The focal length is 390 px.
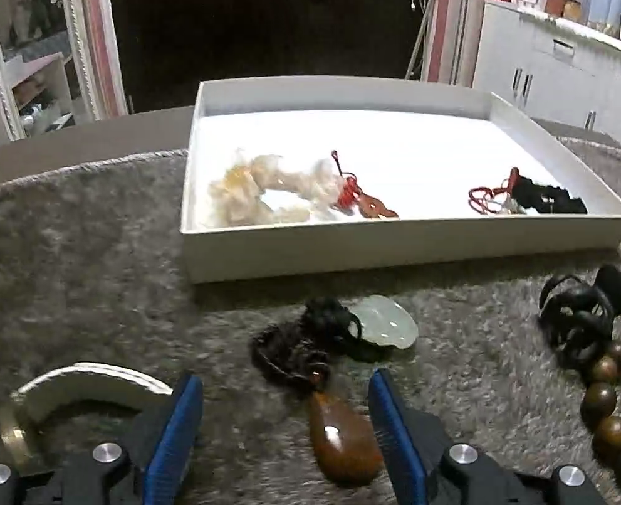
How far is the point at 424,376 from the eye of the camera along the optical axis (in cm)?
16.3

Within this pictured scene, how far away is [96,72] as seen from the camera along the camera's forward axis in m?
1.233

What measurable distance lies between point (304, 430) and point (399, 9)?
1.930 m

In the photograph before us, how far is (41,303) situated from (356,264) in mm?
177

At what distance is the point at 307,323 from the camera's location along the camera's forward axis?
0.552ft

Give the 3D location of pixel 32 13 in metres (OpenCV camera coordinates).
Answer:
(-1.185, -1.103, 1.135)

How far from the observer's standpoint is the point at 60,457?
4.63 inches

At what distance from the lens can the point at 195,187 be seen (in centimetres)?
23.7

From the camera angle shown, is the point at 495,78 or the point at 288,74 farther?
the point at 288,74

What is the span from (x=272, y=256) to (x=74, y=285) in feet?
0.379

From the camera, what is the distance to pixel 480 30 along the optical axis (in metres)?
1.380

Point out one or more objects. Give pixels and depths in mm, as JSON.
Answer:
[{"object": "brown teardrop pendant", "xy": [344, 446], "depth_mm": 129}, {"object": "grey shag rug", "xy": [34, 273], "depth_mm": 193}]

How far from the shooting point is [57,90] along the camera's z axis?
1735mm

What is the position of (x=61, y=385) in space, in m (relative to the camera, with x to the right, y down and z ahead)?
(-0.103, 0.054, 0.130)

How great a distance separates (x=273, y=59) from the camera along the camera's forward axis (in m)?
1.643

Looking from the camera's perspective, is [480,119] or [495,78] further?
[495,78]

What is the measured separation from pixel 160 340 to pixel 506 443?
6.47 inches

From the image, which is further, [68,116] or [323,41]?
[68,116]
